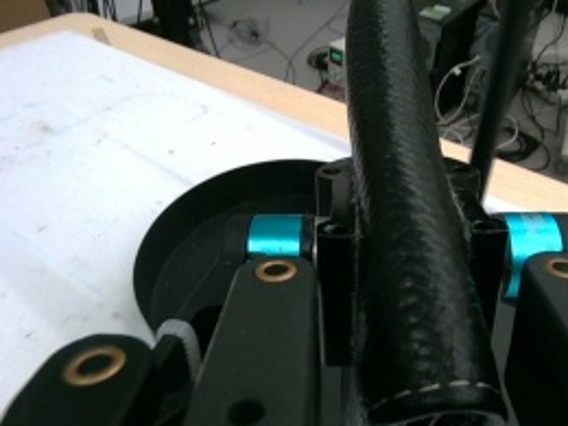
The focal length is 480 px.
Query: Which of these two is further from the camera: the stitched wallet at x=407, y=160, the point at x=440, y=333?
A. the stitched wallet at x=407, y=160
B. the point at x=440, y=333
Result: A
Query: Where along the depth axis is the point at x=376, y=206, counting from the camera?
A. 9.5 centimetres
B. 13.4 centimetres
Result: A
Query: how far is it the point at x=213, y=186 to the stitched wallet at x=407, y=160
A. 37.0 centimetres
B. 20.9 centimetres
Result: B
